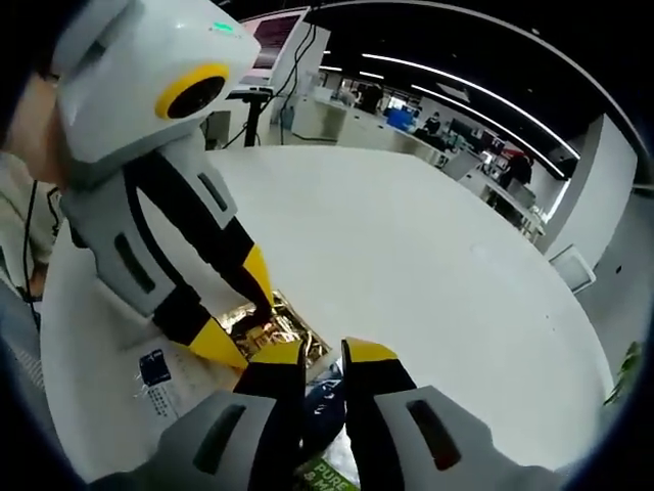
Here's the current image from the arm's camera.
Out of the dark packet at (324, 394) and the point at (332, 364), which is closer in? That's the dark packet at (324, 394).
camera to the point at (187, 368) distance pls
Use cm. Depth: 10.1 cm.
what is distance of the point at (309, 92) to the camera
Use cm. 297.9 cm, roughly.
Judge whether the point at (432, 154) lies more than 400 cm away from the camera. no
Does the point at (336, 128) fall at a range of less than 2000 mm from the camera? no
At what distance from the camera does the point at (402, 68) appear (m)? 3.437 m, roughly.
